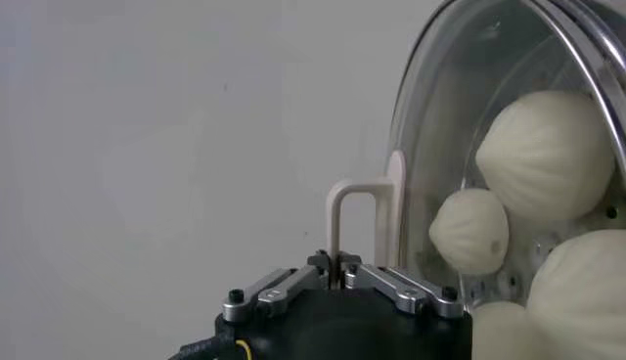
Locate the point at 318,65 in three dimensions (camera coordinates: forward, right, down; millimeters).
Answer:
(499, 3, -183)

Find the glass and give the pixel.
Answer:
[430,117]

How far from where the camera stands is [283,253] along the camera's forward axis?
52.7cm

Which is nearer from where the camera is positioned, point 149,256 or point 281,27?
point 281,27

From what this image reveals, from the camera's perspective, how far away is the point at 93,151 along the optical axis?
531mm

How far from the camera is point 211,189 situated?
0.52 meters

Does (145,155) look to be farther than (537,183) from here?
Yes

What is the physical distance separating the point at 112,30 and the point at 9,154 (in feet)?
0.91

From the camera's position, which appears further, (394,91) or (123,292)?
(123,292)

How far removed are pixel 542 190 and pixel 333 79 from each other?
0.38m

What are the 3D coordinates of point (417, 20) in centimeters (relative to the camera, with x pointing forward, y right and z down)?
(48.9, 15.5, -24.9)

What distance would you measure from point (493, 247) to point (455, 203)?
0.147 feet

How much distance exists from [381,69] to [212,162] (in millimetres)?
305

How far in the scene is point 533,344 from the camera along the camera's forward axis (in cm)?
19.2

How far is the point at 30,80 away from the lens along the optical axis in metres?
0.53

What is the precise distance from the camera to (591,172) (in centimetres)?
16.1

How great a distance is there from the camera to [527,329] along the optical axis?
7.81 inches

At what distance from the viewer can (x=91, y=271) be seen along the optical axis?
549mm
